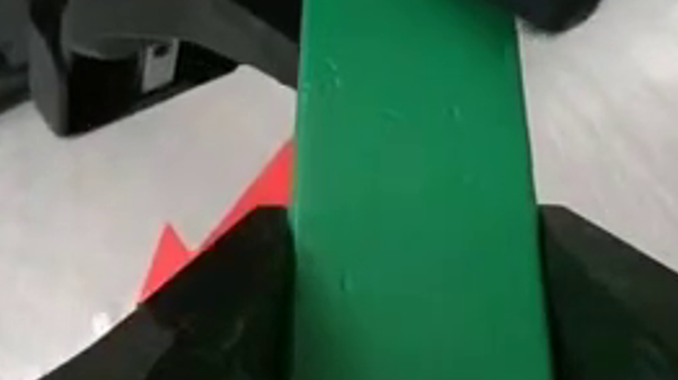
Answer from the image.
(1) Is the surface at 159,363 out past 27 mm from the camera? Answer in JSON.
Solution: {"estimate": true}
(2) Estimate depth: the surface at 591,1. (in mm) Answer in JSON.
Solution: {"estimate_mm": 103}
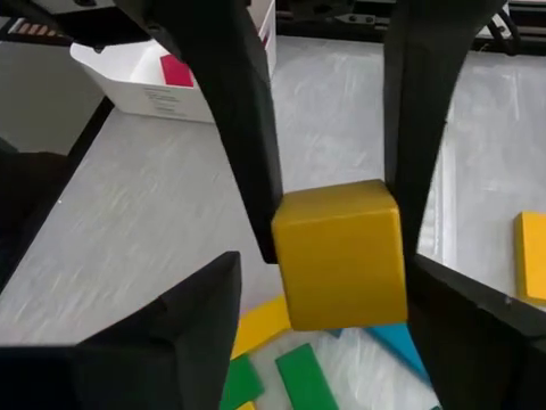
(3) Is the surface at 47,249 out past 900 mm from the camera? Answer in JSON.
Solution: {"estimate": false}
(4) Estimate depth: the surface at 16,89. (in mm) Answer in JSON.
Solution: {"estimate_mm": 1679}
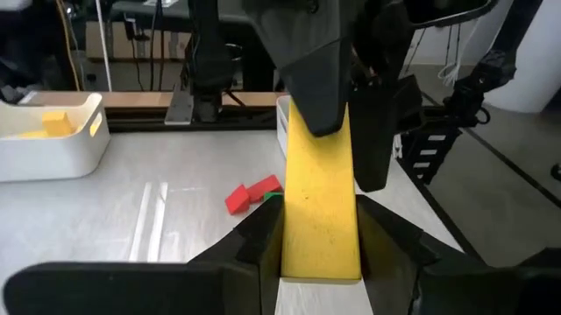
(5) Is the surface at 60,69 out past 3600 mm from the camera? Answer in JSON.
Solution: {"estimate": false}
(6) Estimate depth: the surface at 446,119. (in mm) Answer in JSON.
Solution: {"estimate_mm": 678}
